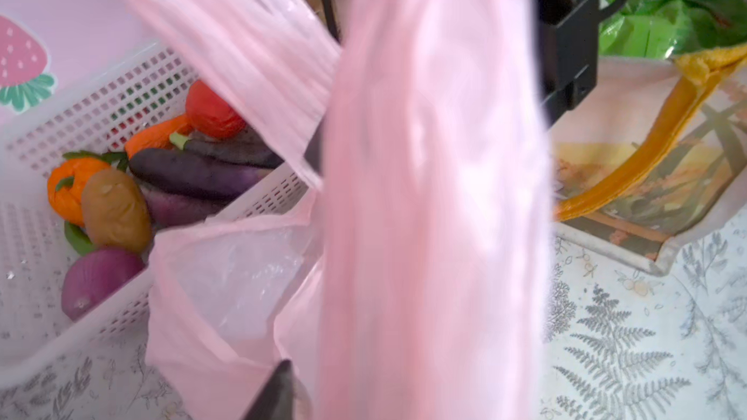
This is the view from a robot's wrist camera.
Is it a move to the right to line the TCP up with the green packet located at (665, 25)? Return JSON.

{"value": true}

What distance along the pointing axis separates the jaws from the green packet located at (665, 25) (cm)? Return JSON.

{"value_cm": 22.9}

